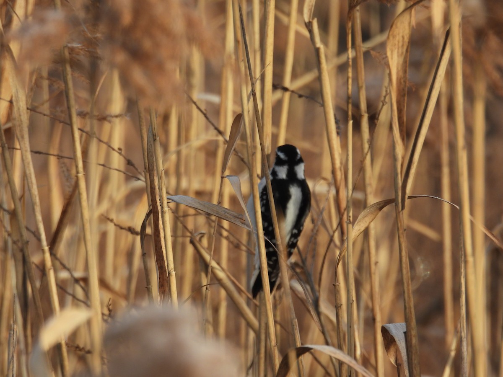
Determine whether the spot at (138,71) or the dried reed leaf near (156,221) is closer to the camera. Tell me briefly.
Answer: The spot at (138,71), by the look of it.
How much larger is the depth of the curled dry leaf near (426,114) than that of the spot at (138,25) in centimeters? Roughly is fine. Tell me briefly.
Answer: Roughly 12cm farther from the camera.
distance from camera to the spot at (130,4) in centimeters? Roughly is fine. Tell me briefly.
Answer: Roughly 57cm from the viewpoint.
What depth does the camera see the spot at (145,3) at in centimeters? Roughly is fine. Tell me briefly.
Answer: The camera is 57cm from the spot at (145,3).
